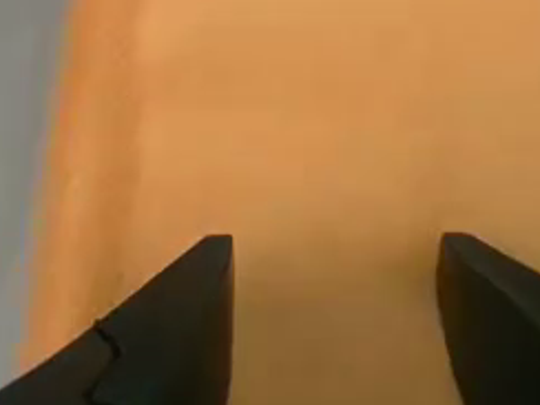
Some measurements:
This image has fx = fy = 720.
d_depth(the surface at [47, 180], the surface at [200, 330]): 65mm.
camera-nearest of the surface at [213, 91] and the surface at [443, 322]: The surface at [443, 322].
the surface at [423, 34] camera distance: 126mm.
